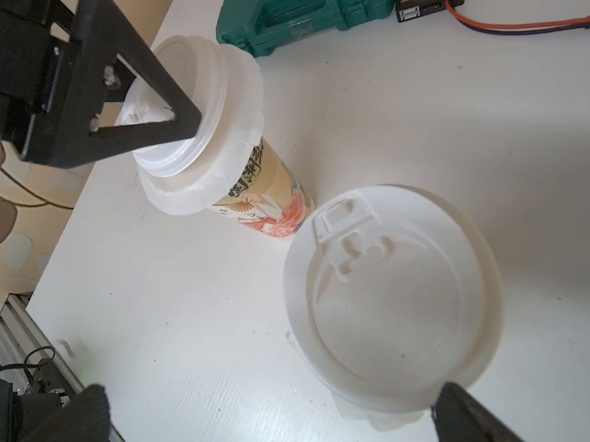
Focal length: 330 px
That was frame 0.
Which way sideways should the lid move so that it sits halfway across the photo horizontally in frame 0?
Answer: Left
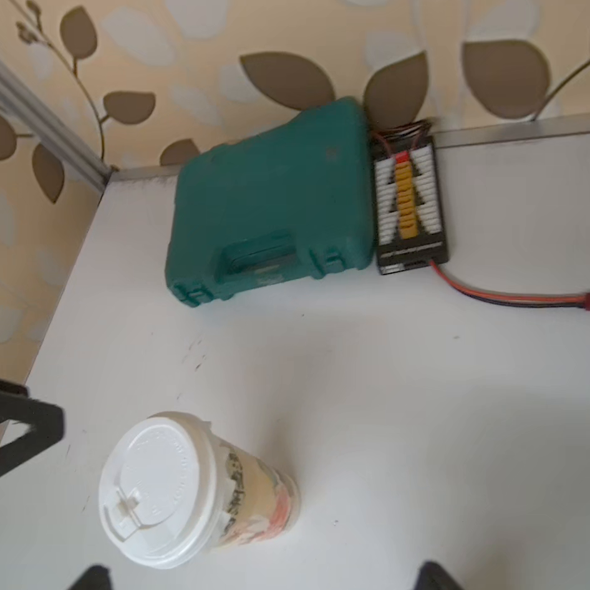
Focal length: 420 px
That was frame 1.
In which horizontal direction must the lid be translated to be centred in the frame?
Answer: Right
